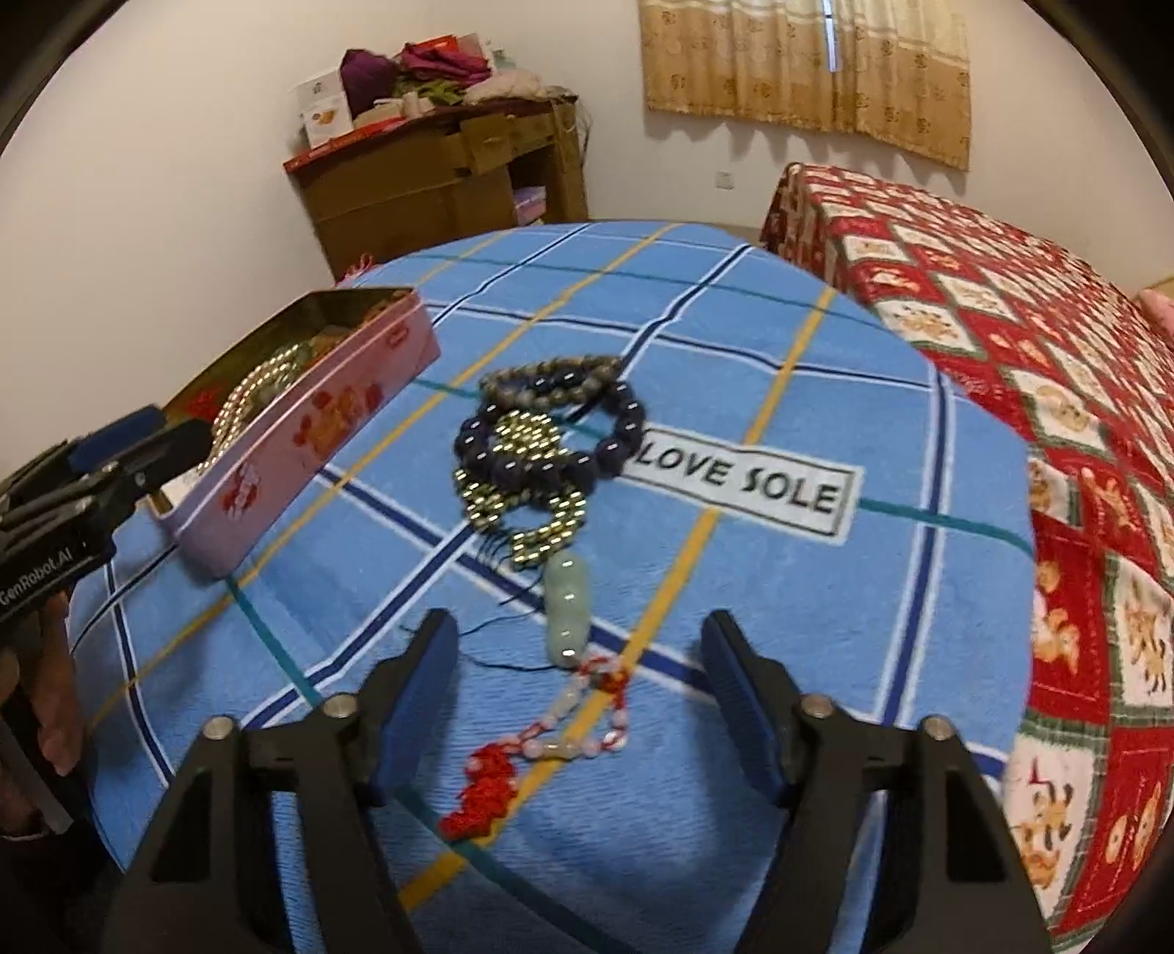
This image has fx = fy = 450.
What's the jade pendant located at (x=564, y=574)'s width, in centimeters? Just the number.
1.4

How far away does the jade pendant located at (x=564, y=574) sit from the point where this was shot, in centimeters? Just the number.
14.7

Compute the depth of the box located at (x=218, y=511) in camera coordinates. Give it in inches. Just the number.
6.3

